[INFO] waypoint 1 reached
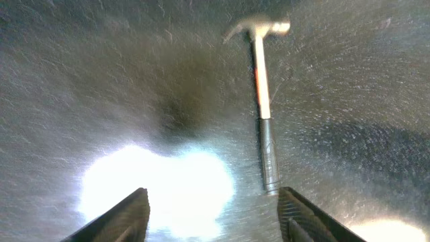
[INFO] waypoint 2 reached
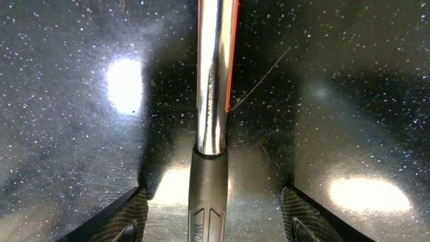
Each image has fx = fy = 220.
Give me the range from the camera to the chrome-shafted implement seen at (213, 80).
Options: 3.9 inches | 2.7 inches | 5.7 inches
2.7 inches
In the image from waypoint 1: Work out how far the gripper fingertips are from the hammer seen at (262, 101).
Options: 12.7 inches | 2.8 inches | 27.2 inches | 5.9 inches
5.9 inches
